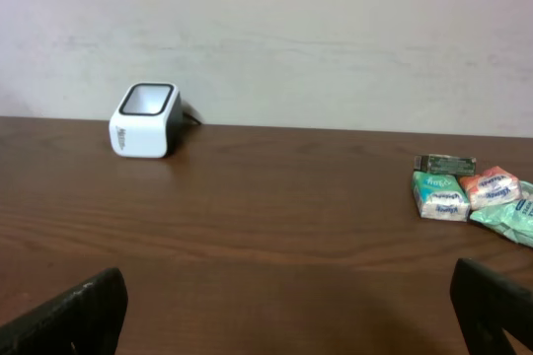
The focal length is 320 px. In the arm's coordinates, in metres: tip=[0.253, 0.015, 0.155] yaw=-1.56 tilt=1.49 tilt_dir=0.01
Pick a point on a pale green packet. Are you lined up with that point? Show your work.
Pale green packet: pixel (519, 220)
Spot straight below the gripper: below the picture
Error right in the picture ≈ 0.260 m
Error up in the picture ≈ 0.214 m
Picture right, in the arm's axes = (cos(yaw), sin(yaw)) = (cos(-1.56), sin(-1.56)) = (0.011, -1.000)
Picture up, in the arm's axes = (-sin(yaw), cos(yaw)) = (1.000, 0.011)
Move = error right × picture right + error up × picture up = 0.260 × (0.011, -1.000) + 0.214 × (1.000, 0.011) = (0.217, -0.258) m
New position = tip + move = (0.253, 0.015) + (0.217, -0.258) = (0.470, -0.243) m
Length of the move = √(0.217² + (-0.258)²) = 0.337 m
Lined up (within 0.02 m)? 0.337 ≥ 0.02, so no
